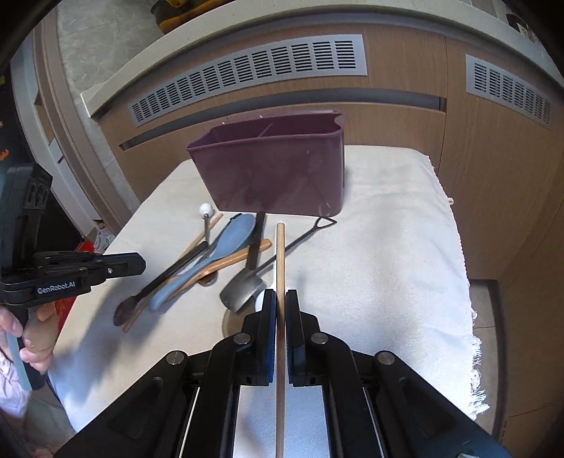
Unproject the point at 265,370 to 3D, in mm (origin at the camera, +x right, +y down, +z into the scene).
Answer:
(-5, 44, 64)

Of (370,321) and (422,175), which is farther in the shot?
(422,175)

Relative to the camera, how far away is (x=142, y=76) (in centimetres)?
33.4

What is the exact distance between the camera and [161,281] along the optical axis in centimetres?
23.1

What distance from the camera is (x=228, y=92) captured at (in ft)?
1.160

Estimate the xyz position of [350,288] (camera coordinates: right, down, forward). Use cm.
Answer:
(6.2, 4.3, 18.2)

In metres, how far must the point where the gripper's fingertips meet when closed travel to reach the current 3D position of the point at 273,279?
0.078

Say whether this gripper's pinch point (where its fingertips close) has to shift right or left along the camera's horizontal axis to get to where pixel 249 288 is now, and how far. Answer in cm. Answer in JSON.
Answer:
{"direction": "left", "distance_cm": 3.0}

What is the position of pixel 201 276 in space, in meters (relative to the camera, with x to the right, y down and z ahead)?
(-0.086, 0.040, 0.221)

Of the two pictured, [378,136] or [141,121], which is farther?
[141,121]

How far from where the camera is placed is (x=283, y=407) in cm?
10.4

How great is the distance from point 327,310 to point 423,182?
0.749ft

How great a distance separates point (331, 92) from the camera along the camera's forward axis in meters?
0.314

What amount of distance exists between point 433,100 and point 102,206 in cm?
97.9

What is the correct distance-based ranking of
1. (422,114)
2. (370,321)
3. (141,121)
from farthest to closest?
(141,121)
(422,114)
(370,321)

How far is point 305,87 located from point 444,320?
1.299 ft

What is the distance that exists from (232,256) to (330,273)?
0.105 meters

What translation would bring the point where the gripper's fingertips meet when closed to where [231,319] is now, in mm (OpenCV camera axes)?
(-45, 34, 52)

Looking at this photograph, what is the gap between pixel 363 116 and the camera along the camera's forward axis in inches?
12.81

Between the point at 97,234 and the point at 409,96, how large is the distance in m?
1.976

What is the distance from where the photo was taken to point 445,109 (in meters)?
0.253

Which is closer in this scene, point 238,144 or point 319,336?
point 319,336

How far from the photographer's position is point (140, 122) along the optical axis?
17.44 inches

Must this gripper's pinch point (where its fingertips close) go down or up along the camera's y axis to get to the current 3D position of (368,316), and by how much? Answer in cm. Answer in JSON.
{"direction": "down", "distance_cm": 2.7}

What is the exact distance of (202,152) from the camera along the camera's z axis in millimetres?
228

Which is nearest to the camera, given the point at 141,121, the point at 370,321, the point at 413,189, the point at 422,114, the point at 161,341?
the point at 370,321

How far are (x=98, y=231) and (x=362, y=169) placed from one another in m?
1.884
